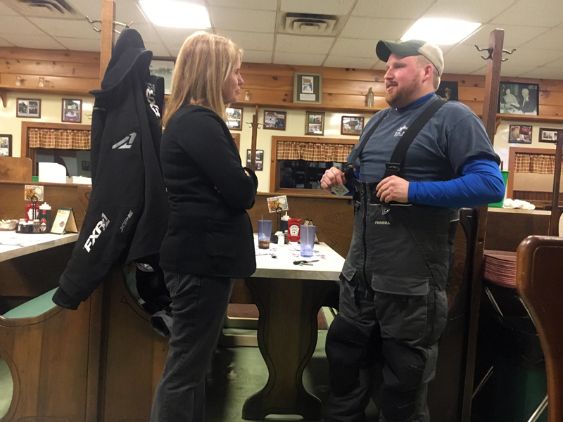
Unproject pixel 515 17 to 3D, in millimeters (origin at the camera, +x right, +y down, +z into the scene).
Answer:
(2249, -1864, 3354)

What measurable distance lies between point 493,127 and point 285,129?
383cm

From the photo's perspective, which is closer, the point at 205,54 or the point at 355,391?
the point at 205,54

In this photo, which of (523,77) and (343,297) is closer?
(343,297)

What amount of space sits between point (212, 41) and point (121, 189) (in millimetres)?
604

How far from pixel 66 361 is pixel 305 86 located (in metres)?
4.41

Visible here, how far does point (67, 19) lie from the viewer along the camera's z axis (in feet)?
12.4

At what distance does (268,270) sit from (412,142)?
713 mm

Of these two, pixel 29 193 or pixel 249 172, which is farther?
pixel 29 193

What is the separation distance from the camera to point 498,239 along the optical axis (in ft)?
6.45

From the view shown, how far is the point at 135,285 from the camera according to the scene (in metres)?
1.67

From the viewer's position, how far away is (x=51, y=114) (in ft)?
16.0

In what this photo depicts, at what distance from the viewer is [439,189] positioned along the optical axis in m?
1.05

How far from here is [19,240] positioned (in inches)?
63.9

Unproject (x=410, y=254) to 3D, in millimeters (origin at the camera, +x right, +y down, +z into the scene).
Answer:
(409, 137, 1104)

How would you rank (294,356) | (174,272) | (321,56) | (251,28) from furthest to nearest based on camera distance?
(321,56) → (251,28) → (294,356) → (174,272)

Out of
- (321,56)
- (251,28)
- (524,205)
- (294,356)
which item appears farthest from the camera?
(321,56)

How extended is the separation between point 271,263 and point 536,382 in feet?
3.96

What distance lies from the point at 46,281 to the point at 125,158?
1565 mm

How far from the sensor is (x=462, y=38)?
3865 mm

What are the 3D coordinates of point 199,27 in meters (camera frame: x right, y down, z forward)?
(-0.92, -2.06, 3.93)

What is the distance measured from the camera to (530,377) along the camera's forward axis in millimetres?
1452

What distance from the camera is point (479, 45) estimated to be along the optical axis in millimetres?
4078
